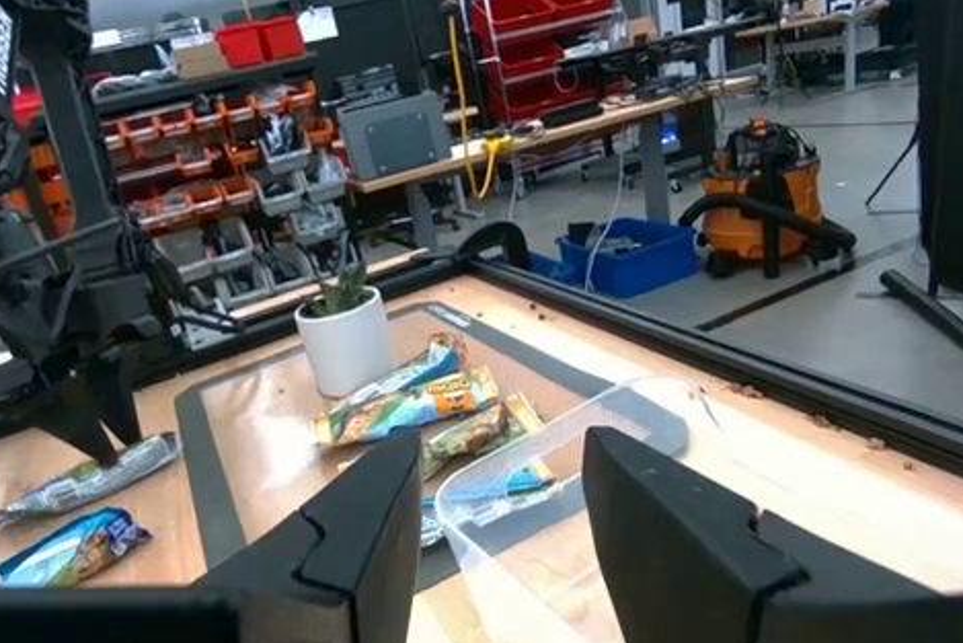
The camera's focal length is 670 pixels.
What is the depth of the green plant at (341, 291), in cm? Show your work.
Physical size ≈ 5.2 cm
Edge pixels: (309, 306), (363, 282)
Size in the image = √((363 - 309)² + (306 - 282)²) = 59 px
Depth = focal length · physical size / size in the image = 670 · 5.2 / 59 = 59.1 cm
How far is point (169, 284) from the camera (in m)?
0.694
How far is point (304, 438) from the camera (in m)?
0.512
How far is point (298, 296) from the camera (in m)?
0.823
